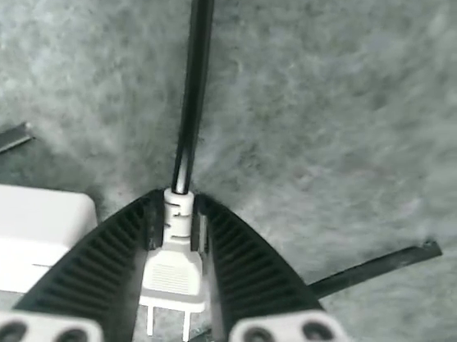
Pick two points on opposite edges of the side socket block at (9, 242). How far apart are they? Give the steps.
Physical size ≈ 3.2 cm
Edge pixels: (4, 291), (16, 186)
Size in pixels = √((16 − 4)² + (291 − 186)²) = 106 px
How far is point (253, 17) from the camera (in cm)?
9.4
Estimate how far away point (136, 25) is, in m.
0.10
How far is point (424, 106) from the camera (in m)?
0.10
